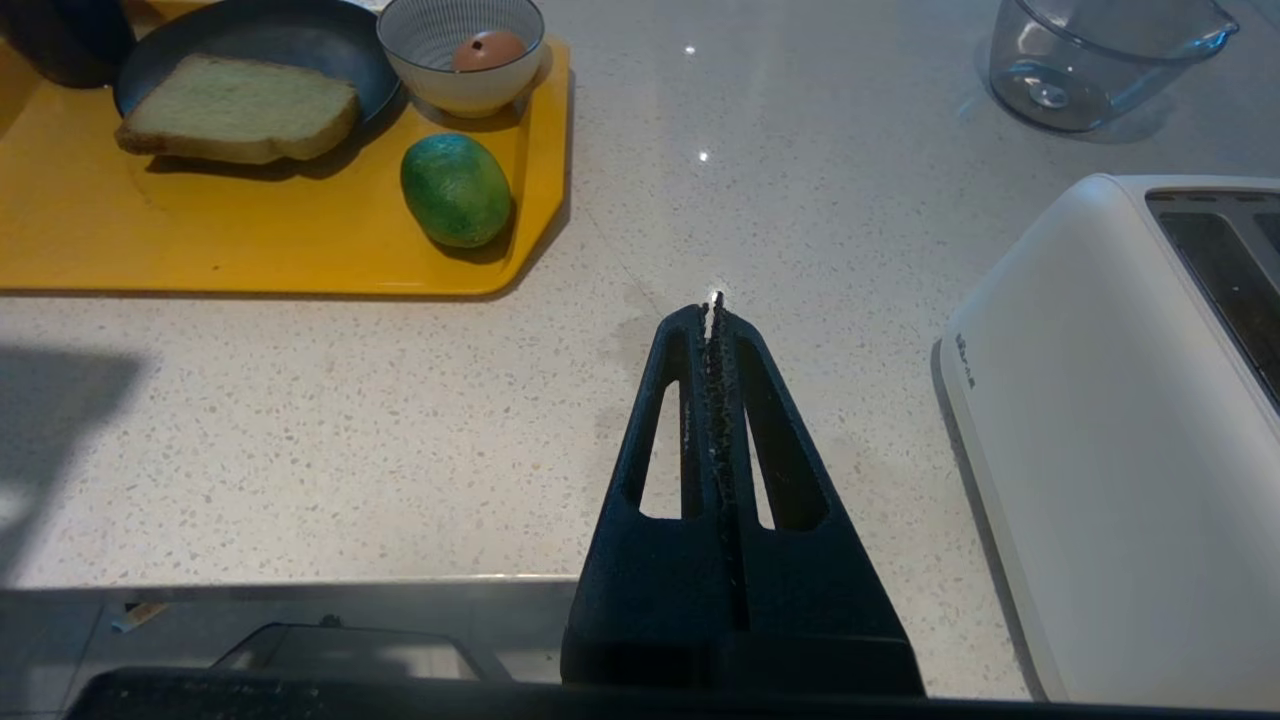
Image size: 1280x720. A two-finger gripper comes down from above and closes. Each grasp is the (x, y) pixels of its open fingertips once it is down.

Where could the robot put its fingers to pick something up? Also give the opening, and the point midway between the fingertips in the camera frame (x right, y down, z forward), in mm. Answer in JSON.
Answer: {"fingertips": [[389, 212], [524, 189]], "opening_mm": 83, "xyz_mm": [-115, -101, 396]}

